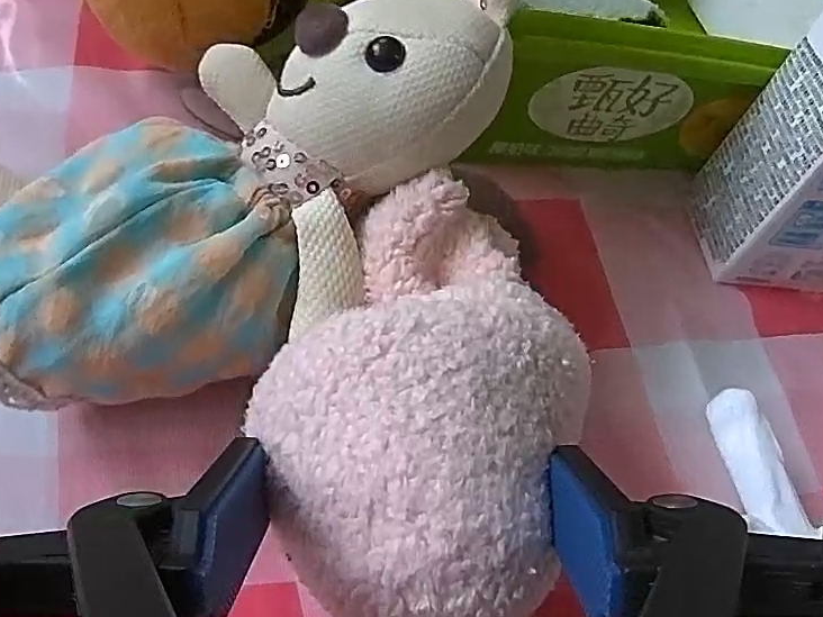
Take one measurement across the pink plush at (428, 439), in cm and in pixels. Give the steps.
True size ≈ 5.3 cm
Opposite edges: (250, 406), (546, 461)
Size in the image = √((546 − 250)² + (461 − 406)²) = 301 px
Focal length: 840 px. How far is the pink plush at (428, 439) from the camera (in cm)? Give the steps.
Distance = focal length × true size / size in the image = 840 × 5.3 / 301 = 14.8 cm
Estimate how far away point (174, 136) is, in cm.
18.6
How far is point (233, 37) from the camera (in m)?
0.235
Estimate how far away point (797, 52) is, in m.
0.236
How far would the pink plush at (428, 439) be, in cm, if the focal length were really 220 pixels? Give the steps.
Distance = focal length × true size / size in the image = 220 × 5.3 / 301 = 3.9 cm
